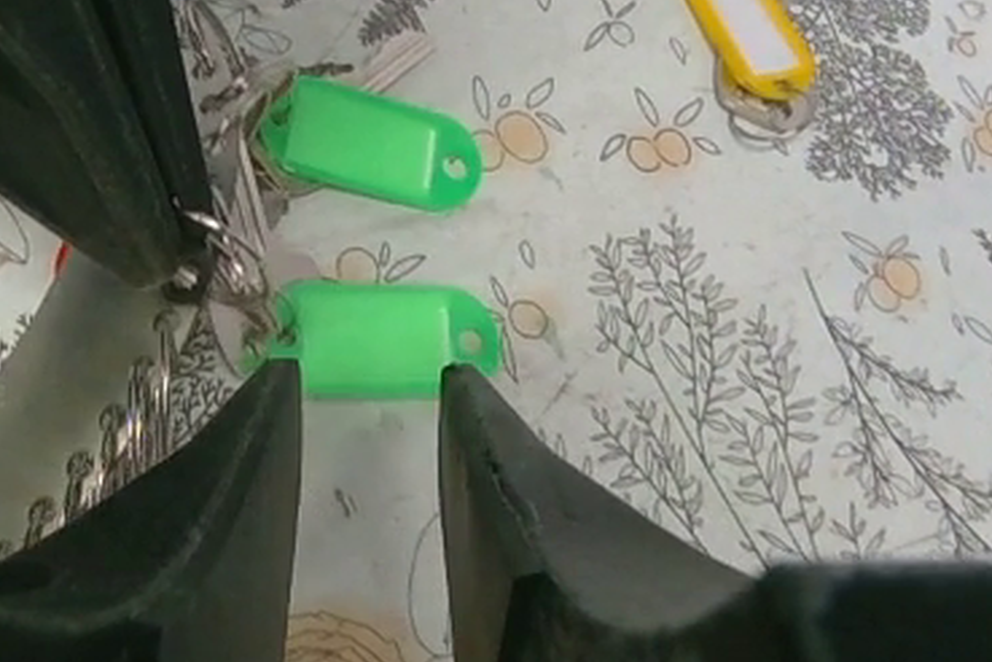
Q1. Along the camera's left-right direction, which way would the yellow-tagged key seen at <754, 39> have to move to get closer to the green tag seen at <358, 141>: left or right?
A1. left

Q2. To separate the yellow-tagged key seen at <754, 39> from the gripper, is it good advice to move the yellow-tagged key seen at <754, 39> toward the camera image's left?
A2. no

